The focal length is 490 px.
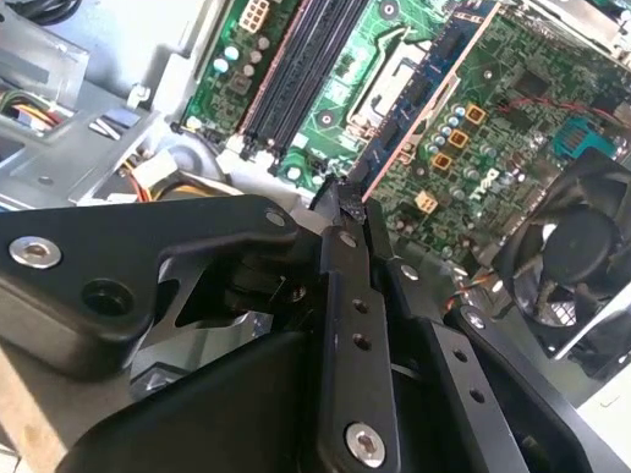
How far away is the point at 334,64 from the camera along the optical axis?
29.4 centimetres

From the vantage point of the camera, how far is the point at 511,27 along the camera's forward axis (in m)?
0.287

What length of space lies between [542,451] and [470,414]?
2.5 cm

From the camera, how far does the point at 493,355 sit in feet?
0.340

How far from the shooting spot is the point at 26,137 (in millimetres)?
221

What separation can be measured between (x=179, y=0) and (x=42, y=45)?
8.5cm

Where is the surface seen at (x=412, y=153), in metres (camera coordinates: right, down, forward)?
(0.065, -0.056, 0.321)

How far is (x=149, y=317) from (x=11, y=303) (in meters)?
0.018

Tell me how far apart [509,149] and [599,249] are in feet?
0.367

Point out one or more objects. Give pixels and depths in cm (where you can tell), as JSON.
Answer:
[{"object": "ram", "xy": [431, 97]}, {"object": "black fan", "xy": [602, 248], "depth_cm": 23.5}]

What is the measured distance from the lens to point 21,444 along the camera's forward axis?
0.065 m

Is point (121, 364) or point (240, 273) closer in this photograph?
point (121, 364)

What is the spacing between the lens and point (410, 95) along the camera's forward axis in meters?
0.163

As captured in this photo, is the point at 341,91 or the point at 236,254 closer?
the point at 236,254

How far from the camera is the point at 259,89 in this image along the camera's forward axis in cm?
29.1

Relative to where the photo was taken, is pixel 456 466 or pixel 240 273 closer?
pixel 456 466

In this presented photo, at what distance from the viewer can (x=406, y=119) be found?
15.9cm

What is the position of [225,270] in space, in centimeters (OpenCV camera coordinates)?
(-1.9, 0.7, 10.4)
